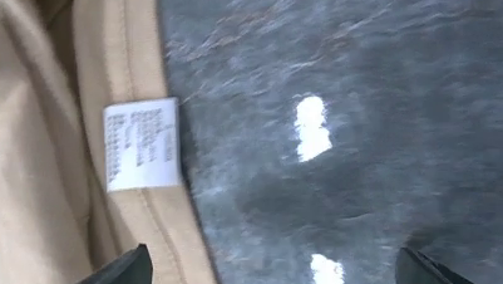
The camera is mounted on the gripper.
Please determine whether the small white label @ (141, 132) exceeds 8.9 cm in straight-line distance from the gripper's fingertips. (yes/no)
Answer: No.
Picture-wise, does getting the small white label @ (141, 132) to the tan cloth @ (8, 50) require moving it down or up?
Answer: up
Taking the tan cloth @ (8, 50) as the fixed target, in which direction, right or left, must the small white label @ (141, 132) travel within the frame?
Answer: left
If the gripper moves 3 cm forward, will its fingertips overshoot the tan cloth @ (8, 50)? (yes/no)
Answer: No.
